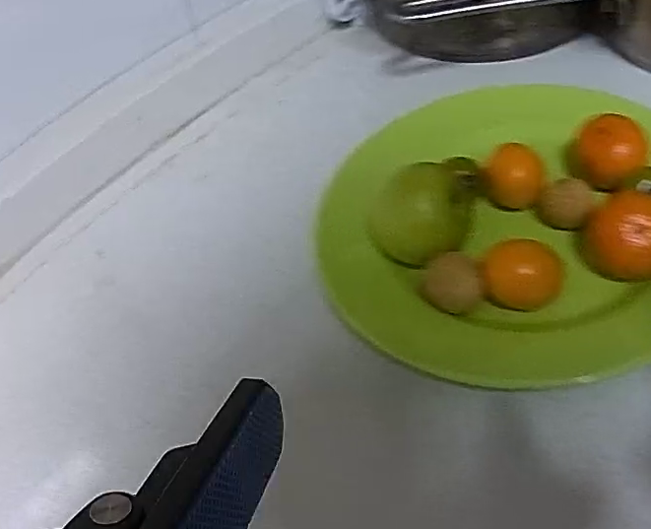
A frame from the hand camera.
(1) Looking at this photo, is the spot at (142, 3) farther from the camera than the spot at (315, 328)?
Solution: Yes.
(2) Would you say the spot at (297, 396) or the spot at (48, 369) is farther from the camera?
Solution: Probably the spot at (48, 369).
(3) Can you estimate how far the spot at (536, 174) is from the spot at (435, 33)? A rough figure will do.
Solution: Close to 19 cm.
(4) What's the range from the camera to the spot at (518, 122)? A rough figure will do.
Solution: That's 35 cm.
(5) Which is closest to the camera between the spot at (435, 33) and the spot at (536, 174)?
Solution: The spot at (536, 174) is closer to the camera.
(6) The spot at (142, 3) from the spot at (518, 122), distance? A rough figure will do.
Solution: My estimate is 29 cm.
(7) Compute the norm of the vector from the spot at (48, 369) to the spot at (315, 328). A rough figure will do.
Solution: About 17 cm, straight-line.
